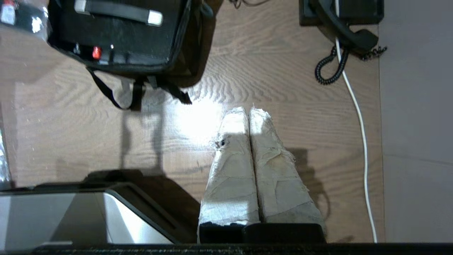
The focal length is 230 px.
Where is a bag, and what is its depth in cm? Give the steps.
Position in the image: (132, 38)
Edge pixels: (65, 54), (199, 54)
Size in the image = 199 - 65 = 134 px
Actual size ≈ 29.7 cm
Depth = focal length * actual size / size in the image = 230 * 29.7 / 134 = 51.0 cm
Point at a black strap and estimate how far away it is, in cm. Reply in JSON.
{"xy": [137, 90], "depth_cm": 64.3}
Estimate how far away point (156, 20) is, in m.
0.490
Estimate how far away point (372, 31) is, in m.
0.620
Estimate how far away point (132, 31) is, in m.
0.495
